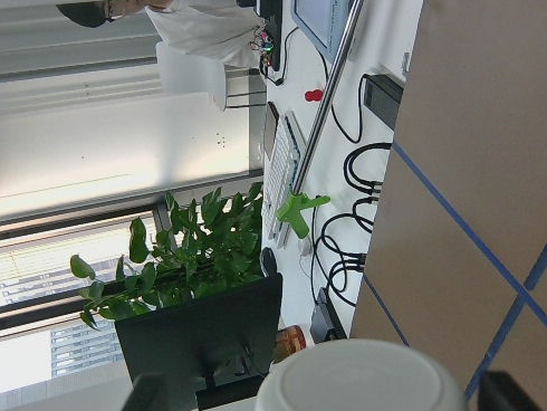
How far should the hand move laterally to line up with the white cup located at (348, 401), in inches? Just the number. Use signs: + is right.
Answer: 0.3
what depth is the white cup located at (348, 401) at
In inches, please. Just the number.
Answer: 6.1
